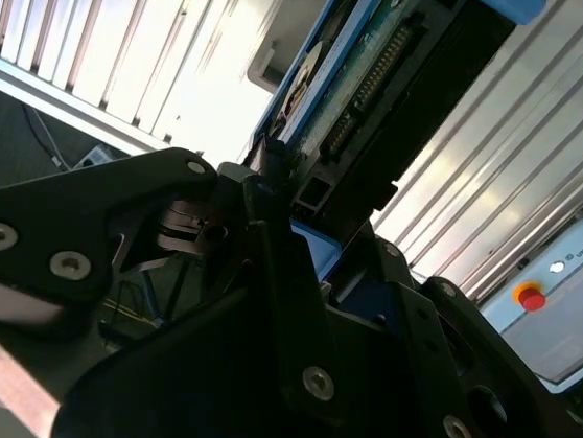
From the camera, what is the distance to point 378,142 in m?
0.113

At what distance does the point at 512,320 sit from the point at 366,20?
1.821 ft

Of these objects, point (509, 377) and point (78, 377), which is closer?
point (78, 377)

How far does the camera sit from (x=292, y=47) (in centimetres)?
41.9

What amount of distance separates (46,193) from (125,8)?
1.330 ft

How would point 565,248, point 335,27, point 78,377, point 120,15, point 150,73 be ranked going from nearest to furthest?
1. point 78,377
2. point 335,27
3. point 120,15
4. point 150,73
5. point 565,248

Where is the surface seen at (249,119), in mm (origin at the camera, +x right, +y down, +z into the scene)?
(-48, -113, 466)

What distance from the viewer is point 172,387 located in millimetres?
63

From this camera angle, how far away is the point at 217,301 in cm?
8.4

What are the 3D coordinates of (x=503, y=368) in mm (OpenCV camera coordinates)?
(52, 37, 104)

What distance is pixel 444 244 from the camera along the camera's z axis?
0.555m

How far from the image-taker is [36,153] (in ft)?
4.528

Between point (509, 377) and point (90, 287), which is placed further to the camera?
point (509, 377)

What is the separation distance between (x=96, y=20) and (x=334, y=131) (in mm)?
407

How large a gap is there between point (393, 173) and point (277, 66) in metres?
0.343

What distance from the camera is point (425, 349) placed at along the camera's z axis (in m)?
0.089

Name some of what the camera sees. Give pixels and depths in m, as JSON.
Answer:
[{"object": "disk", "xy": [365, 73], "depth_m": 0.110}]

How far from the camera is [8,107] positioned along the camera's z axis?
51.26 inches
